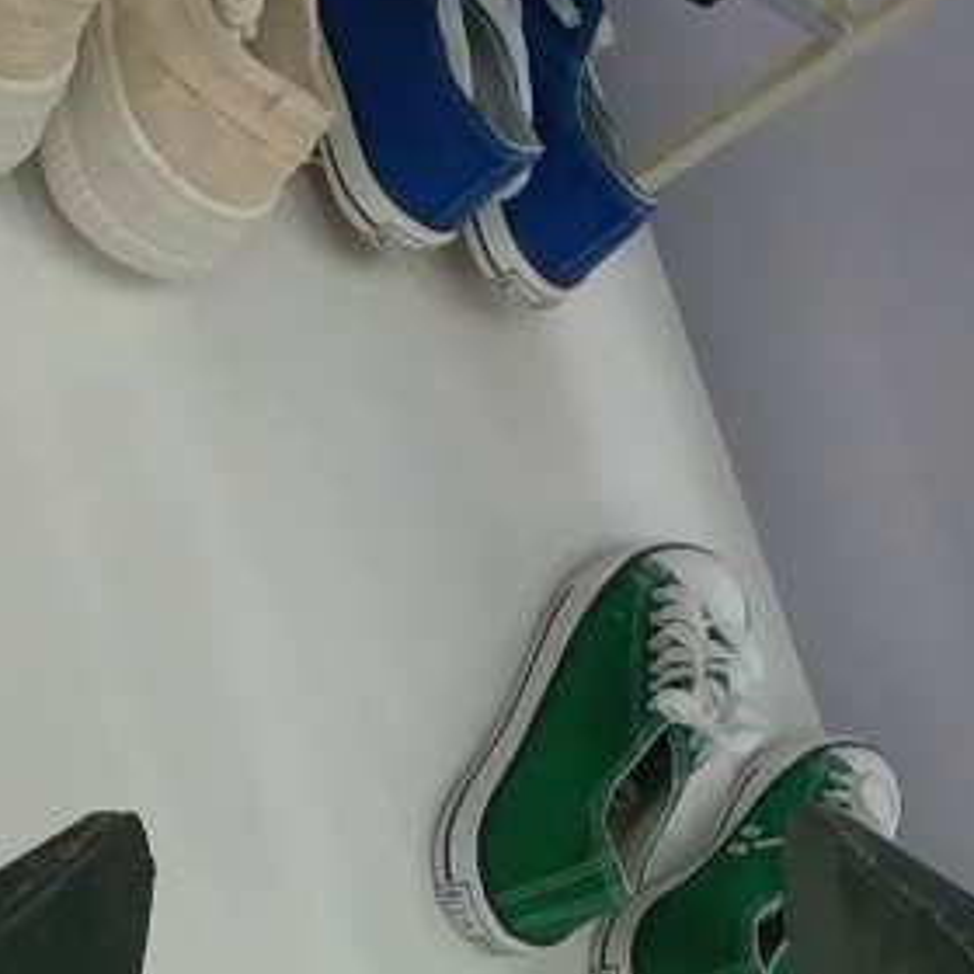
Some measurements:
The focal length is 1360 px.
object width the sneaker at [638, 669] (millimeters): 79
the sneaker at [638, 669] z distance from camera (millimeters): 572
